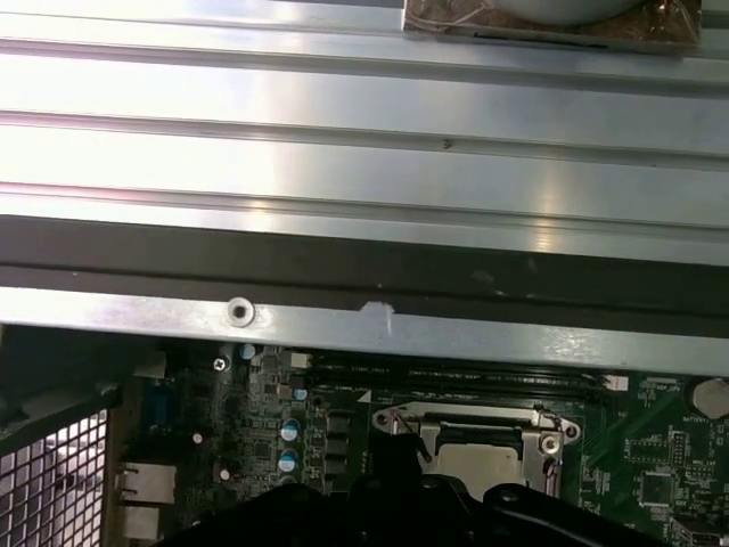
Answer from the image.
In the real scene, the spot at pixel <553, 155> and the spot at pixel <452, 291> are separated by 21.2 cm, point to point.
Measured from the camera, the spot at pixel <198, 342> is 22.4 cm away.
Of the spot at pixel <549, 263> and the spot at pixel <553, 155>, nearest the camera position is the spot at pixel <549, 263>.
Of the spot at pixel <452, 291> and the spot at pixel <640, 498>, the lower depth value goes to the spot at pixel <452, 291>.
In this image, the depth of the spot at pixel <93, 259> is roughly 7.4 cm.
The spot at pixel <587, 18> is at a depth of 23.7 cm.
